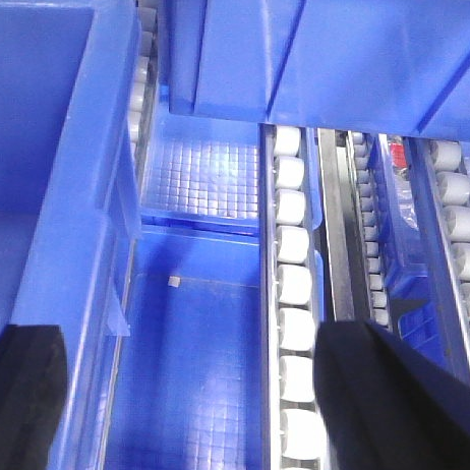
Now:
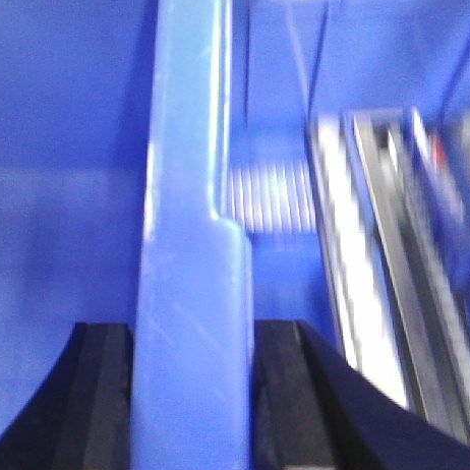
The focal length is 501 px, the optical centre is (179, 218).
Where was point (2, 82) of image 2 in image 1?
out of view
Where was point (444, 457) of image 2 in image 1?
on the gripper
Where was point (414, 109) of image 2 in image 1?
[385, 134]
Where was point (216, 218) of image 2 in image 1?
moved
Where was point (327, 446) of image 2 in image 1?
on the gripper
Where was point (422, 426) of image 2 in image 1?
on the gripper
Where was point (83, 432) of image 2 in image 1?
on the gripper
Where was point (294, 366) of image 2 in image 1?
on the gripper
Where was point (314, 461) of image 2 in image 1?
on the gripper
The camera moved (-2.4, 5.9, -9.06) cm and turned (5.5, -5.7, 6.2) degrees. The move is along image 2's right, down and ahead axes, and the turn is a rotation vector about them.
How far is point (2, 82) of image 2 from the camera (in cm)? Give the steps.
Match in image 1: out of view, so can't triangulate
Depth by eye ≈ 24.6 cm
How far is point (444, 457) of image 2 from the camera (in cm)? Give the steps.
Match in image 1: it moves with the camera, so can't triangulate
Depth by eye ≈ 6.6 cm
